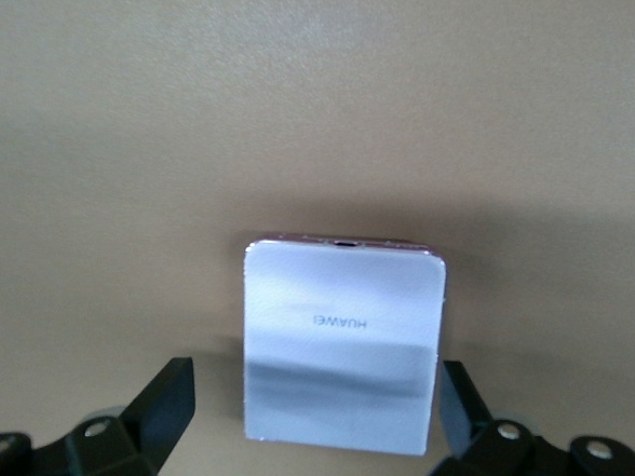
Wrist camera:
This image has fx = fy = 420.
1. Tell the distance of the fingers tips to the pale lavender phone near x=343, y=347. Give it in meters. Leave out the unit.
0.020
